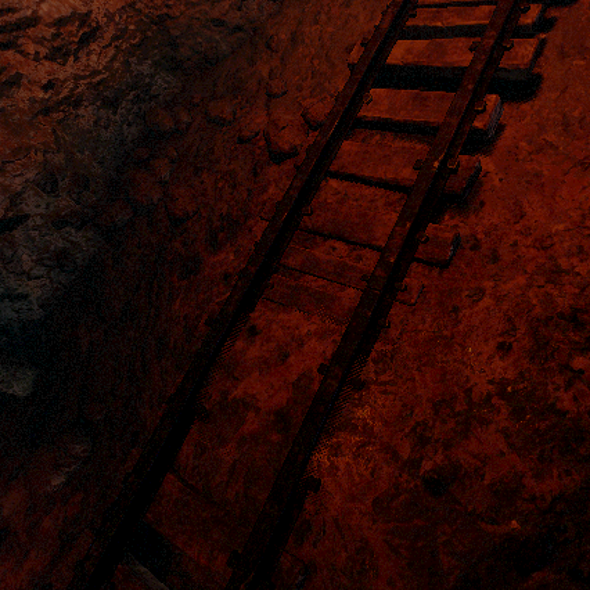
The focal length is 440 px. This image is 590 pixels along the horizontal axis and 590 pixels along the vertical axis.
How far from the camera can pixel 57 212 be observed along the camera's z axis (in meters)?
3.51

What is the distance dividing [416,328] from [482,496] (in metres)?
0.71

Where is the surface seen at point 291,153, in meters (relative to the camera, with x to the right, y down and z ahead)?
(-0.01, -0.89, 2.77)

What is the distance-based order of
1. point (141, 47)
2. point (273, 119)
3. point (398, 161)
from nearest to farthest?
point (398, 161) < point (273, 119) < point (141, 47)

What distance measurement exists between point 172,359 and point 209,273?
0.54 metres

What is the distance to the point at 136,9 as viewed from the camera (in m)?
3.70

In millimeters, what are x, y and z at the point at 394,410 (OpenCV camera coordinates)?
(423, 484, 1830)

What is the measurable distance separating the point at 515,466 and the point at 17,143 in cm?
368

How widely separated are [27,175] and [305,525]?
3034 millimetres

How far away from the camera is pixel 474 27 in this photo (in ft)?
8.28

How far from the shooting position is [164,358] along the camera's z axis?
2.68 metres

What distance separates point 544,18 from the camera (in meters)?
2.59

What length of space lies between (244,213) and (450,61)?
153 centimetres

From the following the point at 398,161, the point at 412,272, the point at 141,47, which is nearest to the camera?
the point at 412,272

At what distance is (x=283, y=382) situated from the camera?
214cm

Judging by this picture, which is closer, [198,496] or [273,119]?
[198,496]

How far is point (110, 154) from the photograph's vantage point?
13.0ft

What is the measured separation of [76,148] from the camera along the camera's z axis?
369cm

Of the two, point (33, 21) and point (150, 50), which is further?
point (150, 50)

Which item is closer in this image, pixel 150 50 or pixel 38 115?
pixel 38 115

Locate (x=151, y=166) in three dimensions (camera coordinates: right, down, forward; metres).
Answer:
(-1.08, -0.99, 3.58)

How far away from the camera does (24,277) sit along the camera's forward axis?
3.46 m

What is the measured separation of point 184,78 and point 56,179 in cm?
149
